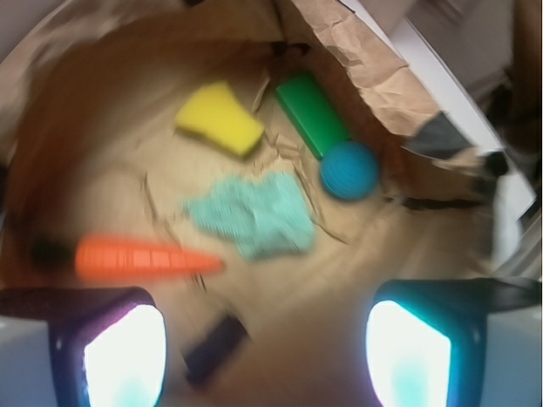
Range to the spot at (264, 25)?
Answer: Approx. 15.4 cm
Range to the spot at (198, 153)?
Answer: Approx. 21.4 cm
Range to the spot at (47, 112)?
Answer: Approx. 16.9 cm
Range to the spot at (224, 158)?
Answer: Approx. 21.5 cm
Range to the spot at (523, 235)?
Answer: Approx. 23.0 cm
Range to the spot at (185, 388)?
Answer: Approx. 19.4 cm
